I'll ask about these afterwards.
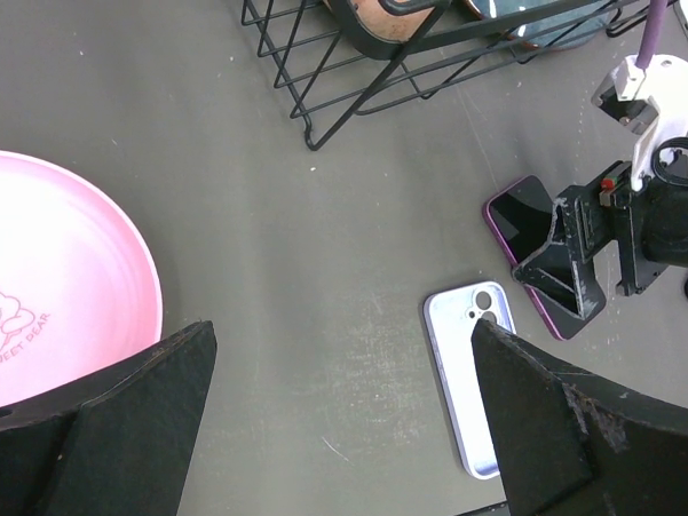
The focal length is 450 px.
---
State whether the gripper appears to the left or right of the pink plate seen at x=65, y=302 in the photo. Right.
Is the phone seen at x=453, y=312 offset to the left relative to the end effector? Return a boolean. False
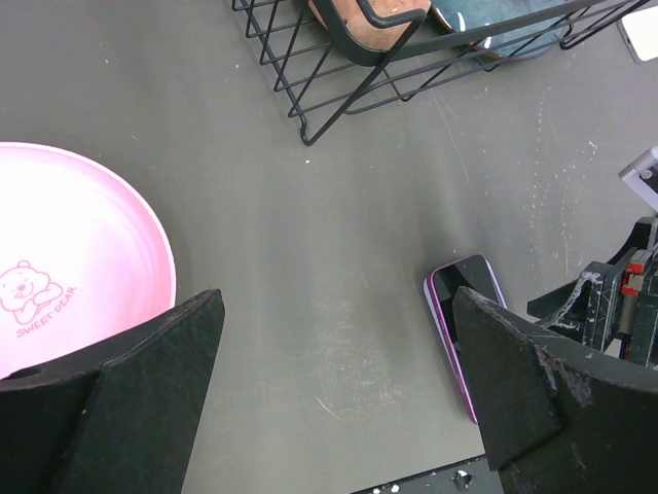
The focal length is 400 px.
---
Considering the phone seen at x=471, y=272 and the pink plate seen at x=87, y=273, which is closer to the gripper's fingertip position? The pink plate.
